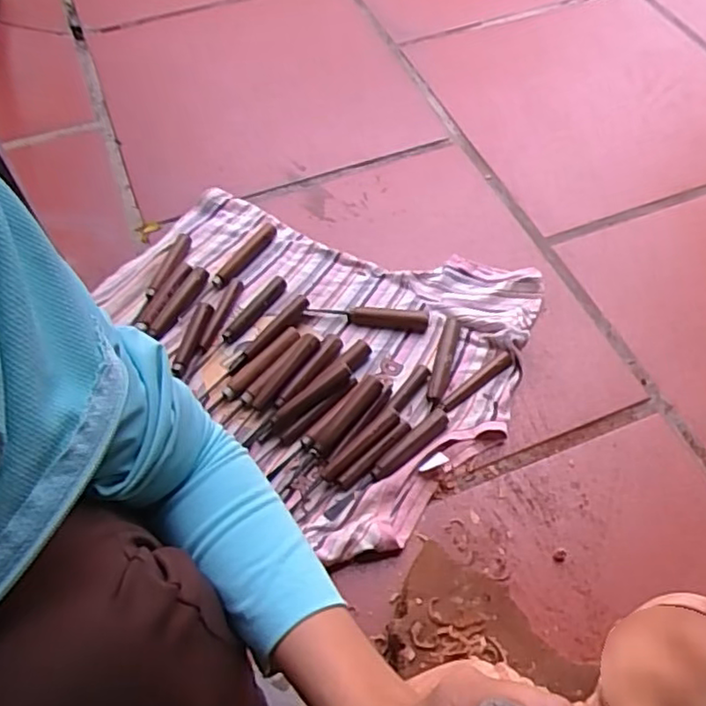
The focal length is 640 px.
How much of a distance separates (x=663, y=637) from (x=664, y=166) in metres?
0.813

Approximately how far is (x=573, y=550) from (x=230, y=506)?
17.39 inches

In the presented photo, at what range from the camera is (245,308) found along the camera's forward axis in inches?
33.40

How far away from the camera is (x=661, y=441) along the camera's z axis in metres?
0.737

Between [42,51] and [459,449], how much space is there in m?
1.209

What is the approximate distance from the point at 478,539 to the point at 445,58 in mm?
917

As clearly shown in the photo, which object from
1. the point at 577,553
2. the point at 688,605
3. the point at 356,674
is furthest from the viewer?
the point at 577,553

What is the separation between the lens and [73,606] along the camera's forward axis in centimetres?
21.8

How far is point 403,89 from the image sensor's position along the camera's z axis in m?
1.141

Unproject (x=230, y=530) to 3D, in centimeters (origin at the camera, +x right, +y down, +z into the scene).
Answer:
(-6.7, 9.6, 34.7)

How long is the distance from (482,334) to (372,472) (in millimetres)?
232

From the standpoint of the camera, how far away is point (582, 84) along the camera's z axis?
112.3 cm

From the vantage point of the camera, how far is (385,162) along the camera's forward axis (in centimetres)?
102.4

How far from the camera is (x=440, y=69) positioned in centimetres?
118.2

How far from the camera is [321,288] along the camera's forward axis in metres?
0.872

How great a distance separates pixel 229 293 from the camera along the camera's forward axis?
2.838 feet

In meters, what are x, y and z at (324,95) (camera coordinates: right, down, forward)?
(-0.052, -0.466, 1.161)

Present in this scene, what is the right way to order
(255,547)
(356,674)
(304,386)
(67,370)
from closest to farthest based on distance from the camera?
(67,370) → (356,674) → (255,547) → (304,386)

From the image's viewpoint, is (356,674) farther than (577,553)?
No

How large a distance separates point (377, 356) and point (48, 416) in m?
0.612

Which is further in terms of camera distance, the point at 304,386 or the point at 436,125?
the point at 436,125

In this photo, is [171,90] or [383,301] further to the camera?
[171,90]

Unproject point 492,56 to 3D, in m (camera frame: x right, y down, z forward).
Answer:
(0.260, -0.553, 1.196)
